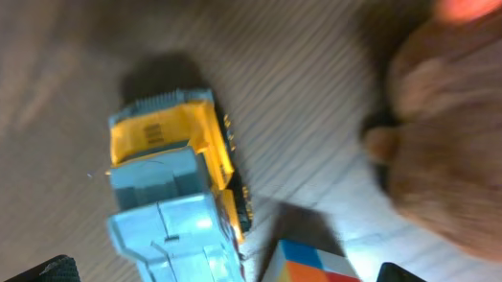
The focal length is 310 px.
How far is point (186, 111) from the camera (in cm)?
14.2
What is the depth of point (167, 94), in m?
0.180
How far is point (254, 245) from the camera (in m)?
0.209
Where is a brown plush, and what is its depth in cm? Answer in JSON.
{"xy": [456, 152], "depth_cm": 12.7}
